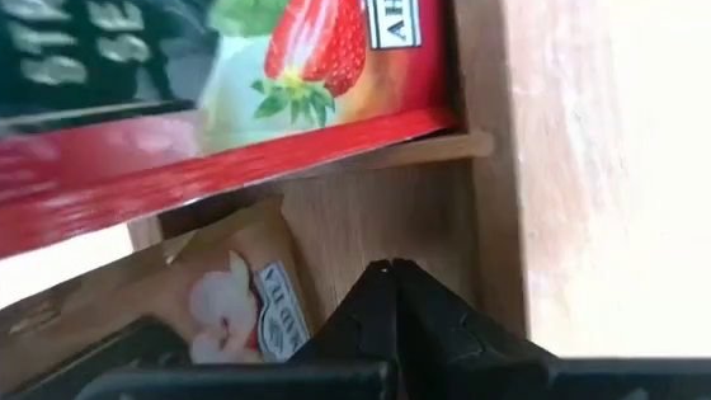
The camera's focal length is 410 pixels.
### Give me the range from the camera to the surface at (648, 203).
Its depth is about 11.9 cm.

### I want to know how far the red tea sachet located at (321, 55) is from the camera.
Depth: 7.8 cm.

### is the surface at (653, 319) further away than 8.6 cm from cam
(Y/N)
Y

### camera to the surface at (159, 145) distance pls
6.0 cm or so.

### How far away does the surface at (362, 141) sit from the point where this was shot?
It's about 8.4 cm away.

### What's the z-distance of the surface at (587, 64) from the camera?
I'd say 11.2 cm.

### The surface at (655, 187) is how far from the camera?
About 11.7 cm.

### Does the surface at (254, 80) sit beyond the 10 cm mark from the camera? (Y/N)
N

